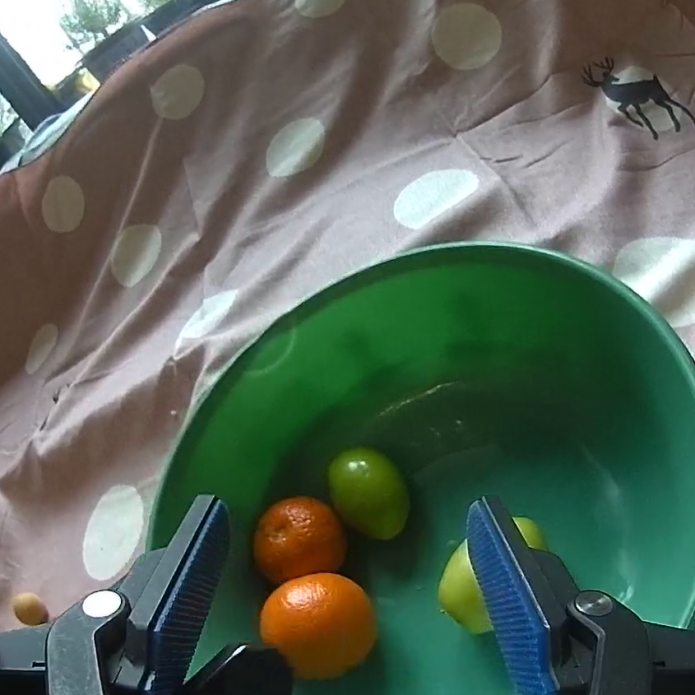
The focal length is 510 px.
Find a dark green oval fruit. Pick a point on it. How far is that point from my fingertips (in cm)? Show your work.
Where the fingertips would meet: at (358, 515), depth ≈ 12.9 cm
Dark green oval fruit: at (369, 493), depth ≈ 21.2 cm
Forward = object depth − fingertip depth = 21.2 − 12.9 = 8.3 cm
Right of the fingertips ≈ 0.5 cm
Down from the fingertips ≈ 1.3 cm
Straight-line distance = √(forward² + right² + down²) = √(8.3² + 0.5² + 1.3²) = 8.4 cm
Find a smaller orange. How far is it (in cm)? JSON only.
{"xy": [299, 538], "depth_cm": 20.8}
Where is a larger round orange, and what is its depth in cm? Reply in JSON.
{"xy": [317, 624], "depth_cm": 17.6}
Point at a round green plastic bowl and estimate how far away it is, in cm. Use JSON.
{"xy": [669, 355], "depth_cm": 13.0}
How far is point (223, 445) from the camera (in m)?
0.23
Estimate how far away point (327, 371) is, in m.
0.25
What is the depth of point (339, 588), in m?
0.19
